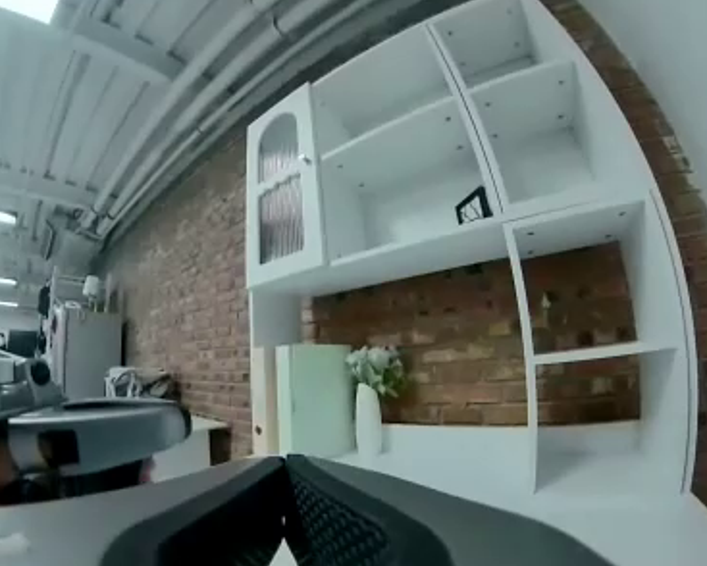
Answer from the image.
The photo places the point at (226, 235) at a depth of one hundred fifty-one centimetres.
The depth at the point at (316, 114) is eighty-seven centimetres.
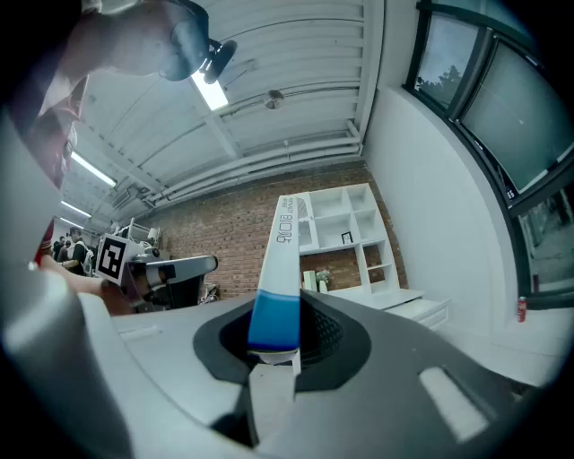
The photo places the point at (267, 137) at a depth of one hundred eighty-one centimetres.
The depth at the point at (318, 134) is one hundred eighty-two centimetres.
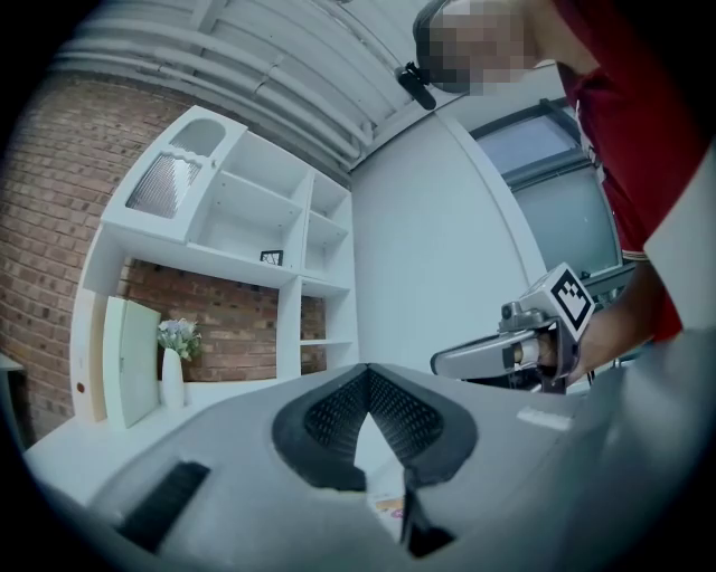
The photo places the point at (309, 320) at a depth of ninety-four centimetres.
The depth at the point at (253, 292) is seventy-four centimetres.
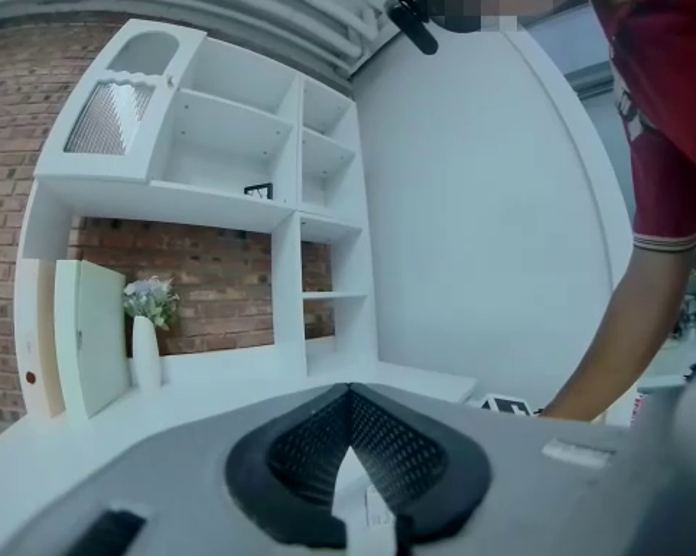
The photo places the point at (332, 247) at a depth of ninety-four centimetres.
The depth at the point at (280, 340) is seventy centimetres.
